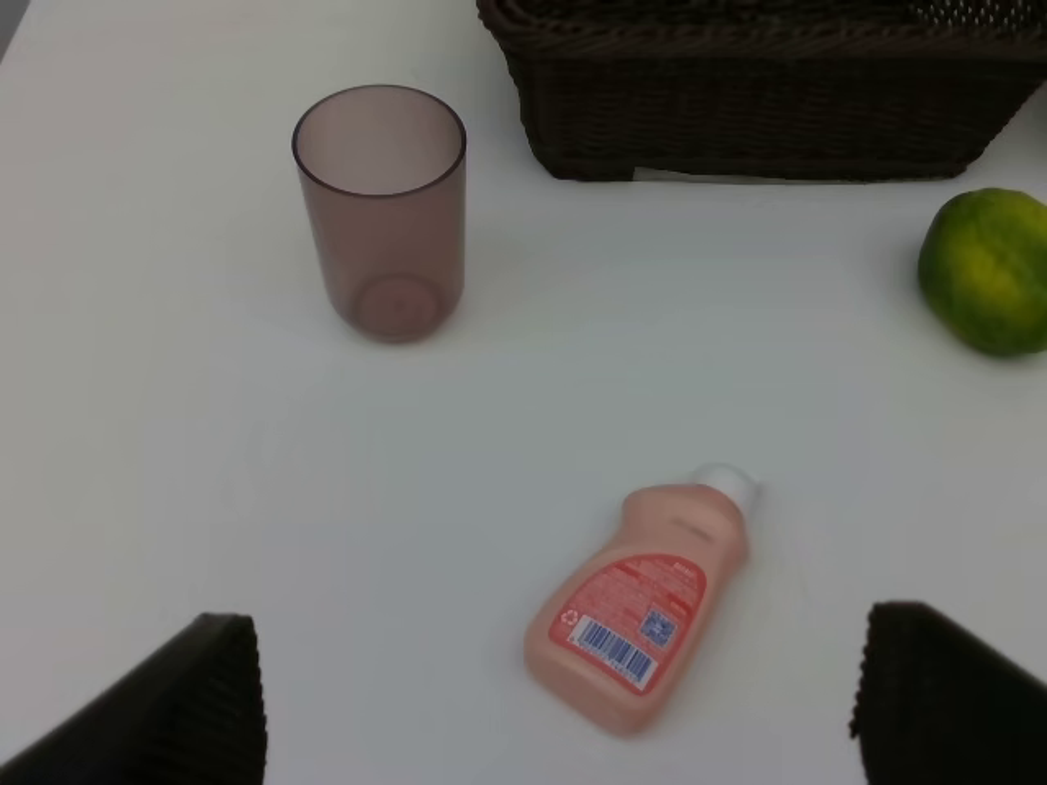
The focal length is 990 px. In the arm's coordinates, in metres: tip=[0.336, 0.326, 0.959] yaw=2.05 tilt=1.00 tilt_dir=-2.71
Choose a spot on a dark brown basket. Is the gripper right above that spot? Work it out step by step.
Dark brown basket: pixel (862, 90)
Going straight down, the gripper lands: below the image
Gap right in the image ≈ 0.171 m
Gap up in the image ≈ 0.342 m
Image right, in the arm's axes = (cos(yaw), sin(yaw)) = (cos(2.05), sin(2.05)) = (-0.461, 0.887)
Image up, in the arm's axes = (-sin(yaw), cos(yaw)) = (-0.887, -0.461)
Move = gap right × image right + gap up × image up = 0.171 × (-0.461, 0.887) + 0.342 × (-0.887, -0.461) = (-0.382, -0.006) m
Target = tip + move = (0.336, 0.326) + (-0.382, -0.006) = (-0.046, 0.320) m
Length of the move = √((-0.382)² + (-0.006)²) = 0.382 m
Lined up (within 0.02 m)? 0.382 ≥ 0.02, so no
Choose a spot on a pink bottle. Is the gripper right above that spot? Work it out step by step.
Pink bottle: pixel (612, 641)
Going straight down, the gripper lands: below the image
Gap right in the image ≈ 0.043 m
Gap up in the image ≈ 0.083 m
Image right, in the arm's axes = (cos(yaw), sin(yaw)) = (cos(2.05), sin(2.05)) = (-0.461, 0.887)
Image up, in the arm's axes = (-sin(yaw), cos(yaw)) = (-0.887, -0.461)
Move = gap right × image right + gap up × image up = 0.043 × (-0.461, 0.887) + 0.083 × (-0.887, -0.461) = (-0.093, 0.000) m
Target = tip + move = (0.336, 0.326) + (-0.093, 0.000) = (0.243, 0.326) m
Length of the move = √((-0.093)² + 0.000²) = 0.093 m
Lined up (within 0.02 m)? 0.093 ≥ 0.02, so no
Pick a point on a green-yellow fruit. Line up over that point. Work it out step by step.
Green-yellow fruit: pixel (984, 257)
Going straight down, the gripper lands: below the image
Gap right in the image ≈ 0.218 m
Gap up in the image ≈ 0.260 m
Image right, in the arm's axes = (cos(yaw), sin(yaw)) = (cos(2.05), sin(2.05)) = (-0.461, 0.887)
Image up, in the arm's axes = (-sin(yaw), cos(yaw)) = (-0.887, -0.461)
Move = gap right × image right + gap up × image up = 0.218 × (-0.461, 0.887) + 0.260 × (-0.887, -0.461) = (-0.331, 0.074) m
Target = tip + move = (0.336, 0.326) + (-0.331, 0.074) = (0.005, 0.400) m
Length of the move = √((-0.331)² + 0.074²) = 0.339 m
Already lined up (within 0.02 m)? 0.339 ≥ 0.02, so no
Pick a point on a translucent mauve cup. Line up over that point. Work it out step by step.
Translucent mauve cup: pixel (380, 151)
Going straight down, the gripper lands: below the image
Gap right in the image ≈ -0.053 m
Gap up in the image ≈ 0.292 m
Image right, in the arm's axes = (cos(yaw), sin(yaw)) = (cos(2.05), sin(2.05)) = (-0.461, 0.887)
Image up, in the arm's axes = (-sin(yaw), cos(yaw)) = (-0.887, -0.461)
Move = gap right × image right + gap up × image up = -0.053 × (-0.461, 0.887) + 0.292 × (-0.887, -0.461) = (-0.235, -0.182) m
Target = tip + move = (0.336, 0.326) + (-0.235, -0.182) = (0.101, 0.144) m
Length of the move = √((-0.235)² + (-0.182)²) = 0.297 m
Already lined up (within 0.02 m)? 0.297 ≥ 0.02, so no
